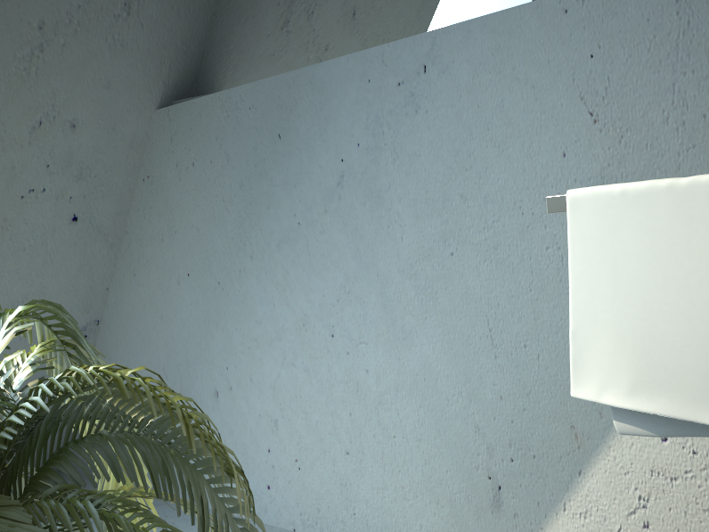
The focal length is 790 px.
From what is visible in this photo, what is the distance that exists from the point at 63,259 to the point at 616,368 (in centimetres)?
170

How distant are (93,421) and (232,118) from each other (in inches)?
42.1

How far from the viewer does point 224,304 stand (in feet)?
7.32

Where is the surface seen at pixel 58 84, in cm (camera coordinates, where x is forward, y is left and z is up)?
(201, 76, 47)

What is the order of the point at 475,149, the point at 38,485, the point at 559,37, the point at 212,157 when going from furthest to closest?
the point at 212,157
the point at 475,149
the point at 559,37
the point at 38,485

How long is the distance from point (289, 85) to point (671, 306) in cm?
109

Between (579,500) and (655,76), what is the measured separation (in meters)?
0.83

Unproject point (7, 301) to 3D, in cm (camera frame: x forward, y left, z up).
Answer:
(230, 103, -11)

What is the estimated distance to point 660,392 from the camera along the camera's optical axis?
1270 millimetres

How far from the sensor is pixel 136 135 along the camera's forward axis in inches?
90.5

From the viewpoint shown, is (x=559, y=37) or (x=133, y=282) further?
(x=133, y=282)

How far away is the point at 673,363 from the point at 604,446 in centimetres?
37

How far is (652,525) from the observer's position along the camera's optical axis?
153 centimetres

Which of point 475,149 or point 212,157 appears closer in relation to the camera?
point 475,149

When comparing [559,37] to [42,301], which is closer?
[42,301]

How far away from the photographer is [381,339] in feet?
6.18

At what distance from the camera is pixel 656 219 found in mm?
1237

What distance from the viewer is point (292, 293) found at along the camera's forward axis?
205 cm

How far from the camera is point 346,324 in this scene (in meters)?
1.95

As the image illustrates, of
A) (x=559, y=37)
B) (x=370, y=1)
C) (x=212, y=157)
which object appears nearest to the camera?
(x=559, y=37)

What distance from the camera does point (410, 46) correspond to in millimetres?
1713

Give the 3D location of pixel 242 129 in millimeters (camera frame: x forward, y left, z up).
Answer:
(2078, 295, 359)

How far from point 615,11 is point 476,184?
42cm
